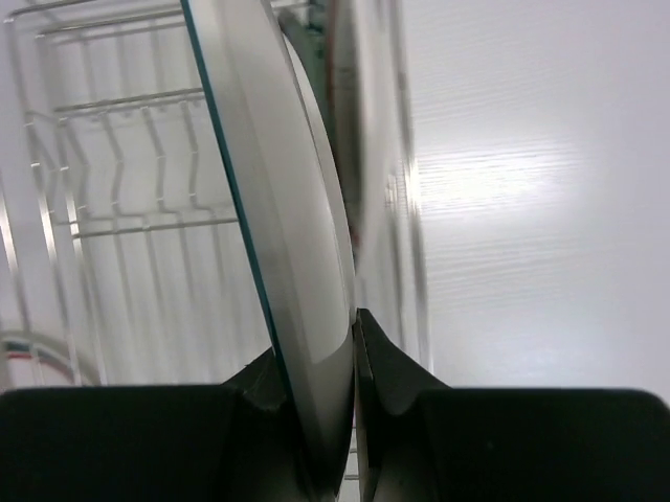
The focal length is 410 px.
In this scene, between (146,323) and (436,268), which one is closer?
(436,268)

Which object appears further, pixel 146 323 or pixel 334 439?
pixel 146 323

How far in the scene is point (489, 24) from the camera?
1.080 feet

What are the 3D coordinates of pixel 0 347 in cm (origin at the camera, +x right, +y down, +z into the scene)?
(-33.9, 9.1, 40.3)

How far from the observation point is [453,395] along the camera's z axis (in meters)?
0.034

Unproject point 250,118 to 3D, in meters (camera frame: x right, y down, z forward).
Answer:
(-0.015, -0.022, 0.067)

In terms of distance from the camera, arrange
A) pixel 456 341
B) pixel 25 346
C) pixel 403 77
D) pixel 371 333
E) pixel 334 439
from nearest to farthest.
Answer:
pixel 334 439 < pixel 371 333 < pixel 403 77 < pixel 456 341 < pixel 25 346

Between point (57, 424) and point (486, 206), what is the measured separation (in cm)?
35.3

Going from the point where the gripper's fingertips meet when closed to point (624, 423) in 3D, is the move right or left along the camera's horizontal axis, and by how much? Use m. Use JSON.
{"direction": "right", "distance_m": 0.025}

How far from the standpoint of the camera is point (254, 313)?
379mm

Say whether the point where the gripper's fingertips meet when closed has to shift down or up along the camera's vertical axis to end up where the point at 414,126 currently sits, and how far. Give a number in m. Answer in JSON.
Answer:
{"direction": "up", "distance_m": 0.131}

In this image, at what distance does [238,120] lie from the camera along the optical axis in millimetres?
66

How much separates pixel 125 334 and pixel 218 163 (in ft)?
0.616

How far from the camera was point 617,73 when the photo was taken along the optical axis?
0.326 meters

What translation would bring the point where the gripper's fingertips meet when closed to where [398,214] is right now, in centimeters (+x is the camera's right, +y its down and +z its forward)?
(5.1, -5.7, 20.7)

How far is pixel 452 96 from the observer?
339mm

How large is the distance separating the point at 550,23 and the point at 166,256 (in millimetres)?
381

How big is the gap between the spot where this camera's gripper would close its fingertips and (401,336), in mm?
235

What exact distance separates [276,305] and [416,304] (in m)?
0.303

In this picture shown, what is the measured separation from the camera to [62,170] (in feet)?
1.232

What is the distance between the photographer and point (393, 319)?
0.370 m

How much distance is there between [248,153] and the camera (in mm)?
67

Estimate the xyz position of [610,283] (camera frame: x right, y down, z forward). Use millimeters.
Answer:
(230, 24, 349)

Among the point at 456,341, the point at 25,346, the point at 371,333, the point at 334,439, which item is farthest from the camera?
the point at 25,346

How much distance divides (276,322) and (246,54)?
0.047m

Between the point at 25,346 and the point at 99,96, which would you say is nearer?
the point at 99,96

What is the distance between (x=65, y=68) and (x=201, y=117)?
13.1cm
